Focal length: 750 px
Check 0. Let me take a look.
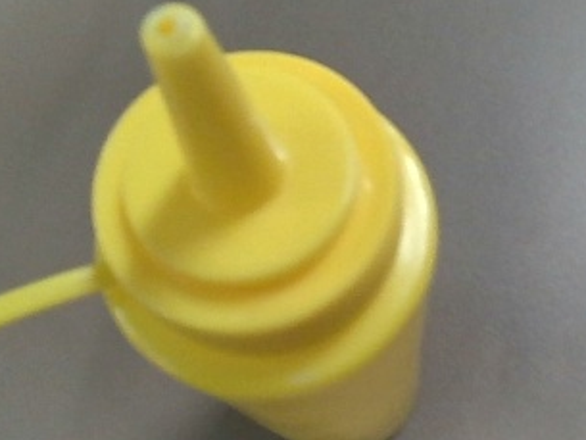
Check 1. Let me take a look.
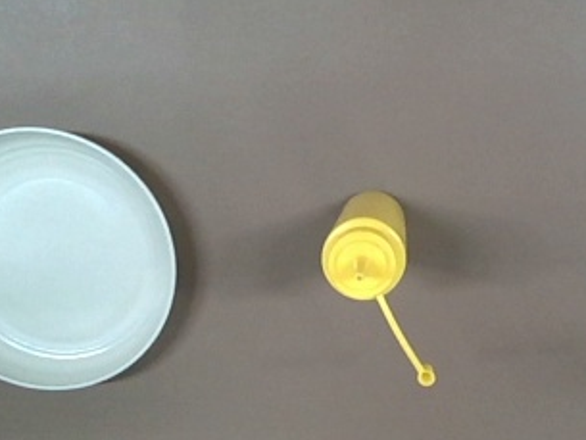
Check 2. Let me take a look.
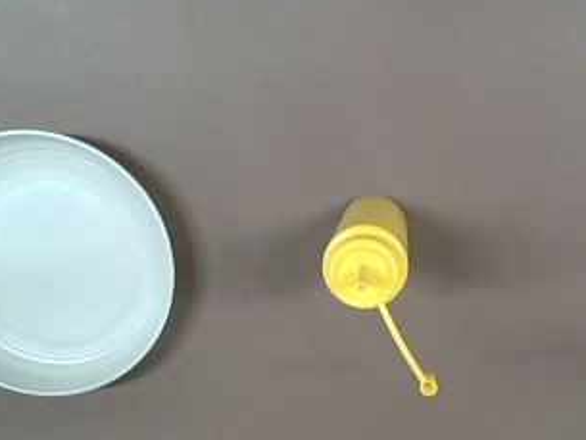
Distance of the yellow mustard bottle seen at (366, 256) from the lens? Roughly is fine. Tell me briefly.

400 millimeters, roughly.

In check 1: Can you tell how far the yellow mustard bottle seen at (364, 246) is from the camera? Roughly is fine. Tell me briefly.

It's 407 millimeters away.

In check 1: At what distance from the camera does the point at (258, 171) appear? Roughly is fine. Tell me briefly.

560 millimeters, roughly.

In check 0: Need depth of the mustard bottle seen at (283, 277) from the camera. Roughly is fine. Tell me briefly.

I'd say 88 millimeters.

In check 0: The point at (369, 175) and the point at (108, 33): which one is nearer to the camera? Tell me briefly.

The nearer one is the point at (369, 175).

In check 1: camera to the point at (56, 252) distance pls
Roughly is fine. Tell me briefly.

Its depth is about 590 millimeters.

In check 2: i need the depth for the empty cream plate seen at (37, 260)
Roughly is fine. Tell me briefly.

585 millimeters.

